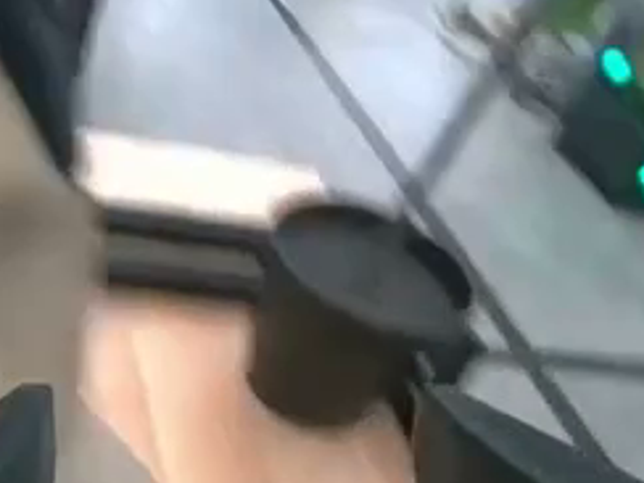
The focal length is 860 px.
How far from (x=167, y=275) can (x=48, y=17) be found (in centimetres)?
32.8

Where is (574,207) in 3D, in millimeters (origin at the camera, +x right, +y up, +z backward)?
(877, 115, -3321)

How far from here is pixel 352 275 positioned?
0.484 metres

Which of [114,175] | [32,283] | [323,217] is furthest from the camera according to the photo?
[114,175]

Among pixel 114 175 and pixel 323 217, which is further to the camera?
pixel 114 175

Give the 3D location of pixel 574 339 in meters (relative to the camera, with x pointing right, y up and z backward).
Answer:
(0.668, -0.272, -2.497)

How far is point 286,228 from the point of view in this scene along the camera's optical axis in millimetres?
502

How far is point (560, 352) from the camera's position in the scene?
7.924 ft

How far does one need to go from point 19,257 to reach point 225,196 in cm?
46.3

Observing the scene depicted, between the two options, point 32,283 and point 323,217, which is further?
point 323,217

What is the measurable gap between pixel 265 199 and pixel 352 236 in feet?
0.652

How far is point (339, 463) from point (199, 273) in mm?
159

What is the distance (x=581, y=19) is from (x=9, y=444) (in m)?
0.316

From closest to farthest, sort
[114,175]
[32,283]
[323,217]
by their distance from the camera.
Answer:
[32,283]
[323,217]
[114,175]

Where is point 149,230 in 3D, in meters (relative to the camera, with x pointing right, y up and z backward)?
(-0.121, 0.008, -0.587)

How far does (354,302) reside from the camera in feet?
1.484

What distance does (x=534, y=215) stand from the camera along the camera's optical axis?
3128 millimetres

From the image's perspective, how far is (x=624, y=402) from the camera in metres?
2.320

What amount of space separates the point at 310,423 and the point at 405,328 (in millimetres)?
85

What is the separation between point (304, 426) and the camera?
1.605 ft

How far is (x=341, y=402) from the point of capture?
47.7 centimetres

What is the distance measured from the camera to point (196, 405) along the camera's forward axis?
1.549ft
